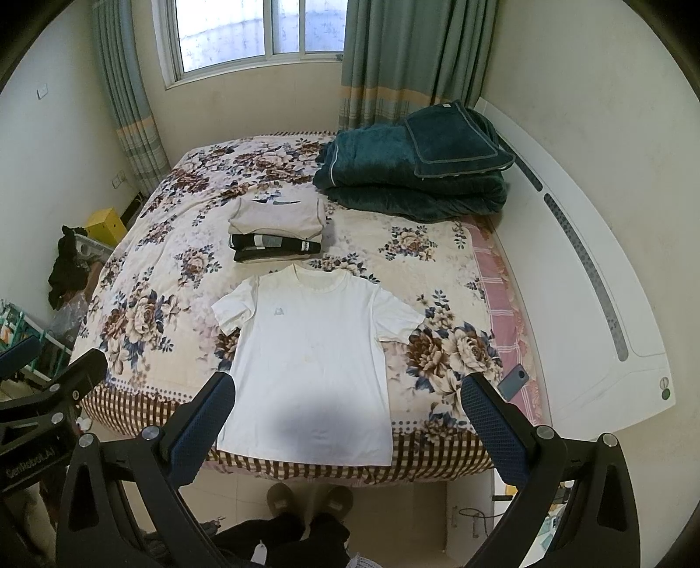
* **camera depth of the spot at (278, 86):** 53.3 in
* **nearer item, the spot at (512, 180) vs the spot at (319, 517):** The spot at (319, 517)
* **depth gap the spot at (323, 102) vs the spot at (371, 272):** 20.9 in
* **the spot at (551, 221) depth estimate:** 30.5 in
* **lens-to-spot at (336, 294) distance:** 34.9 in
